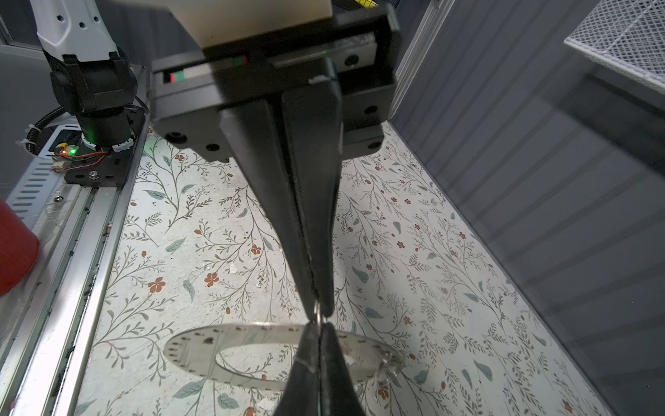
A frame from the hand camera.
The spot at (312, 118) has a depth from the camera of 8.3 cm.
The distance from the camera to the spot at (515, 217) is 53.3 cm.
Going straight from the spot at (312, 118) to the spot at (515, 217) covers 63.9 cm.
The spot at (443, 35) lies at a distance from the spot at (311, 317) of about 87.4 cm.
The straight-line distance between the spot at (555, 156) and the spot at (479, 34) is 34.8 cm.
